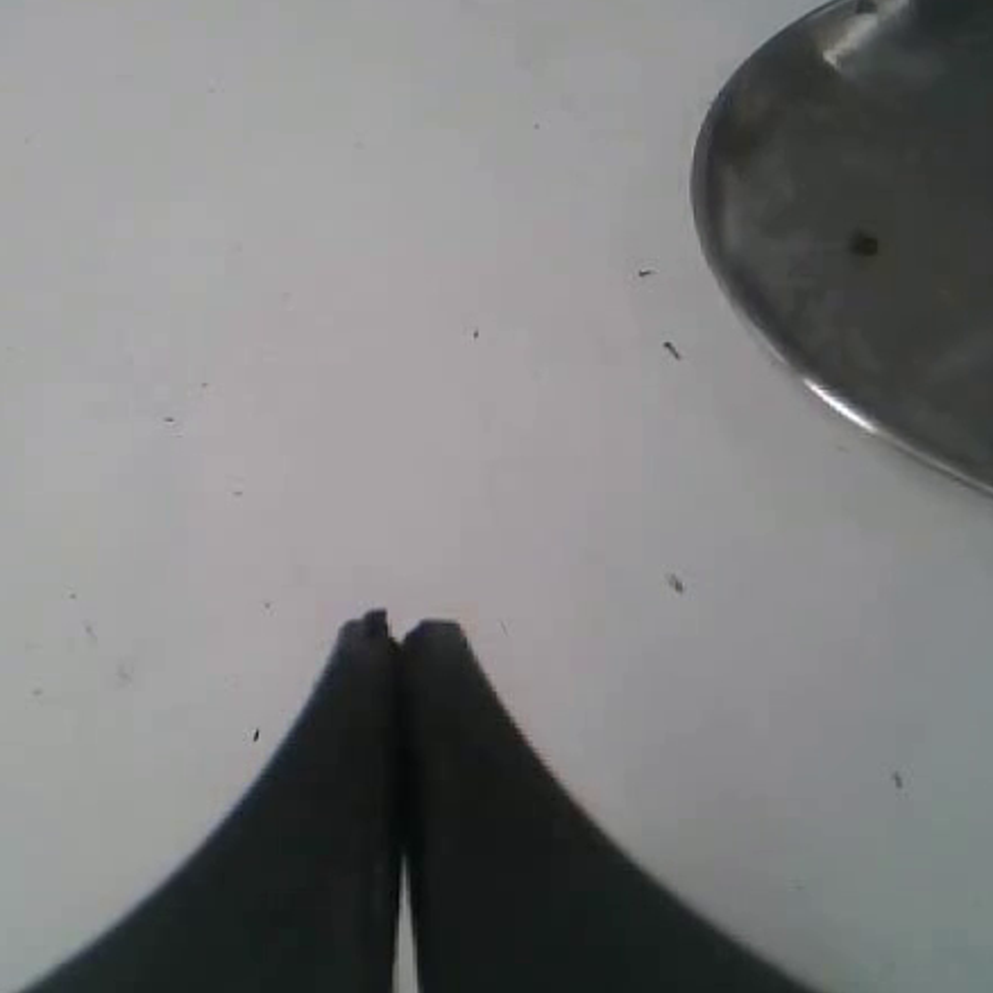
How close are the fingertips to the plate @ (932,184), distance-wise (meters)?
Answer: 0.272 m
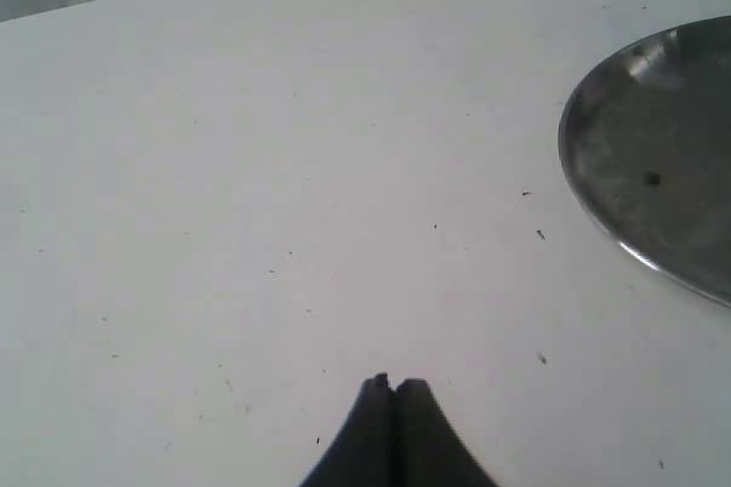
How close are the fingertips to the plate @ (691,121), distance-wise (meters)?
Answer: 0.292 m
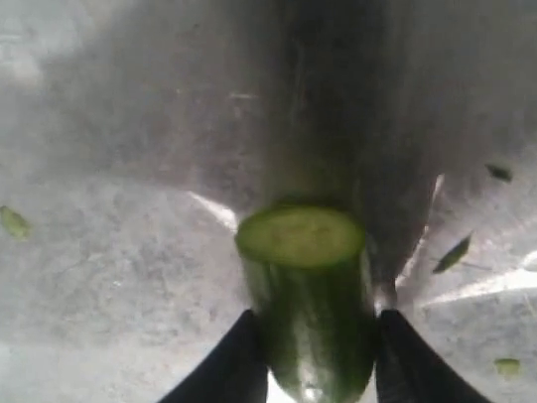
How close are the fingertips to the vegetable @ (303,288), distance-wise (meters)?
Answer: 0.032 m
